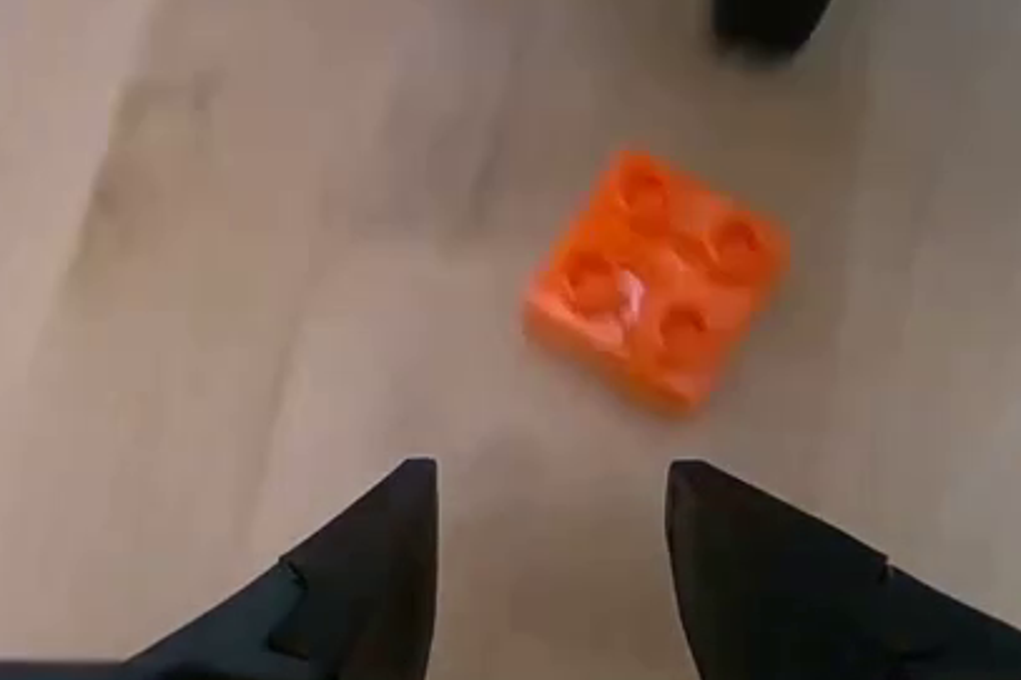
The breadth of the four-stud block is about 3.3 centimeters.
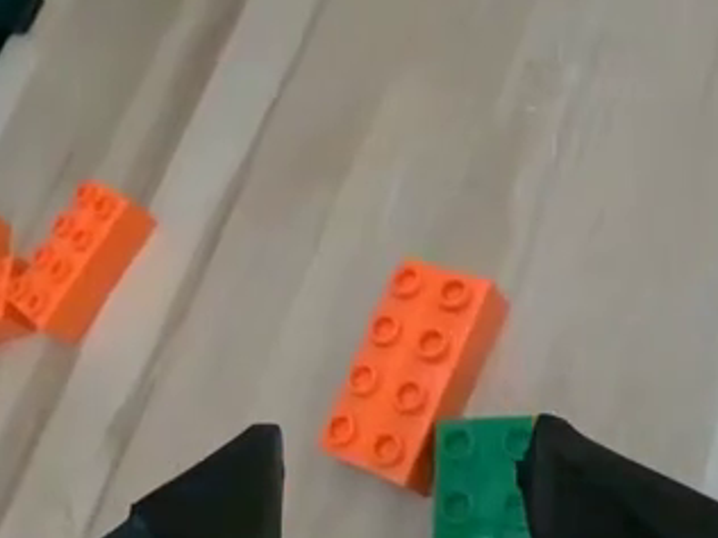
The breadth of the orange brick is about 3.5 centimeters.
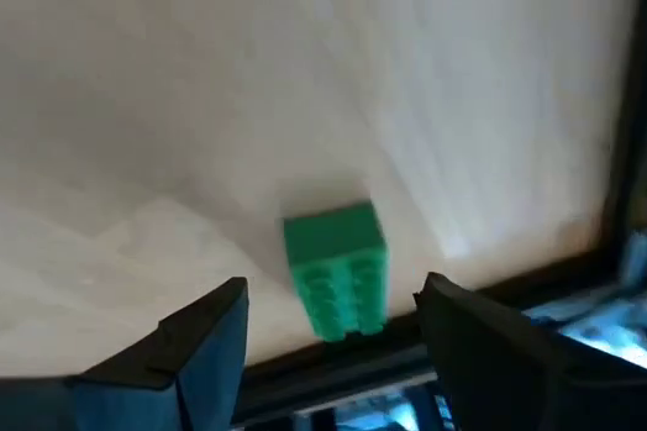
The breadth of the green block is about 3.1 centimeters.
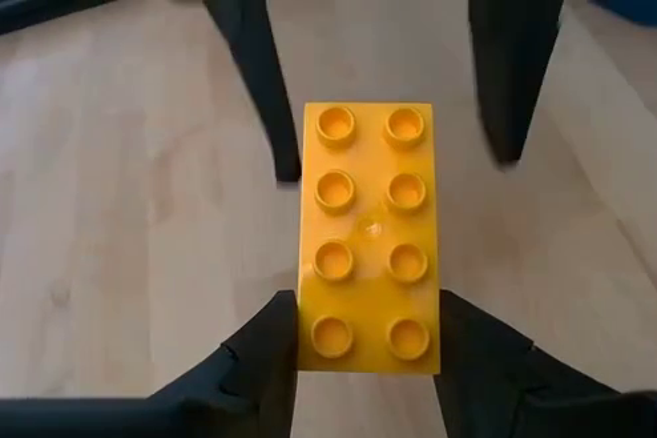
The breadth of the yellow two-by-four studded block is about 3.1 centimeters.
